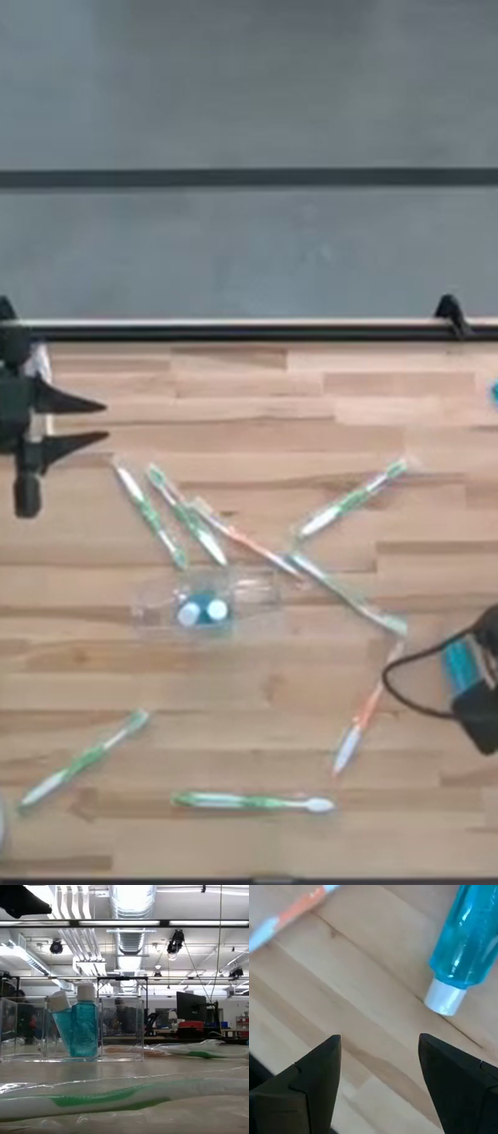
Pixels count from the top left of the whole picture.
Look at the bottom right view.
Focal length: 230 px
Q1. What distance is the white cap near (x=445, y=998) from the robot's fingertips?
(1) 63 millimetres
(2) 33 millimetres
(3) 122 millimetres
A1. 1

